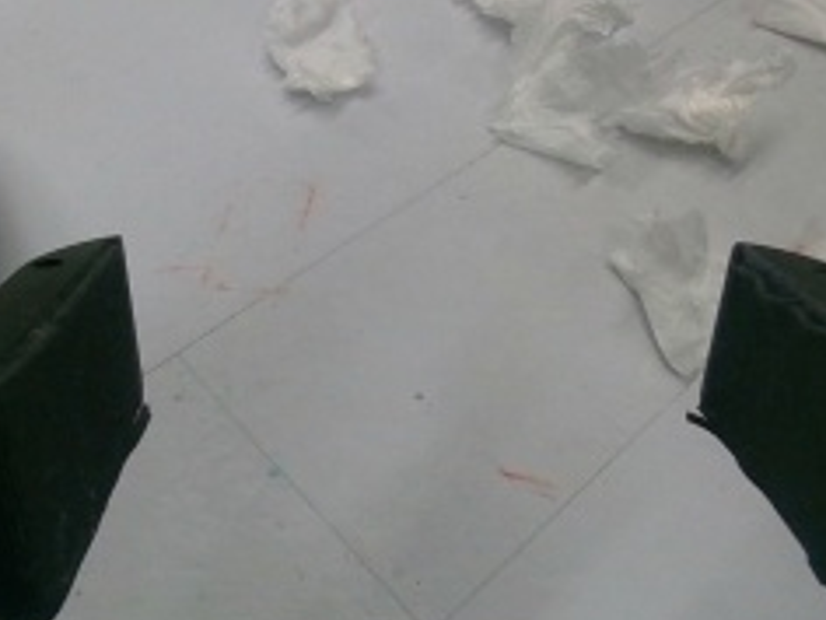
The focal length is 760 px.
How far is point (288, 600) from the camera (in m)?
0.160
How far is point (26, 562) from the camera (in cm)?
7.6
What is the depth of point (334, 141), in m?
0.240
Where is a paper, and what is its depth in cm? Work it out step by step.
Position in the image: (320, 47)
Edges: (268, 52), (356, 17)
Size in pixels = sqrt((356 - 268)^2 + (52 - 17)^2) = 95 px
Actual size ≈ 3.4 cm
Depth = focal length * actual size / size in pixels = 760 * 3.4 / 95 = 27.2 cm
